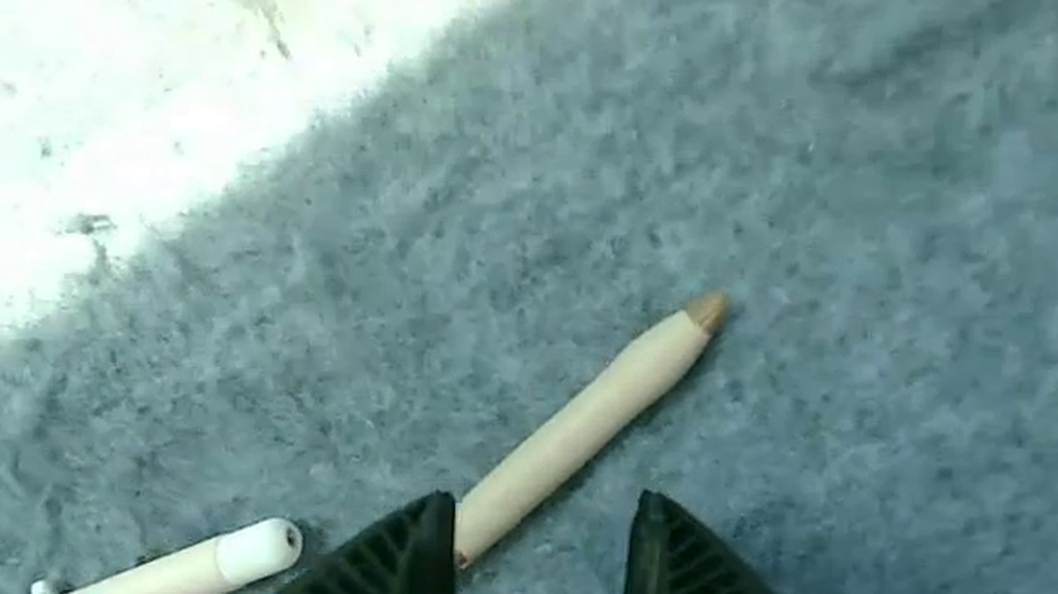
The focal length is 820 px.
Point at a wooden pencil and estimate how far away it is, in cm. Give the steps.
Location: (594, 418)
Edge pixels: (569, 403), (605, 444)
Span in pixels = √((605 − 569)² + (444 − 403)²) = 55 px
Real span ≈ 1.0 cm
Depth = focal length × real span ÷ span in pixels = 820 × 1.0 ÷ 55 = 14.9 cm
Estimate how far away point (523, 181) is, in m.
0.154
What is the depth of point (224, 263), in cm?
16.9
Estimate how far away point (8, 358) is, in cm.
18.4
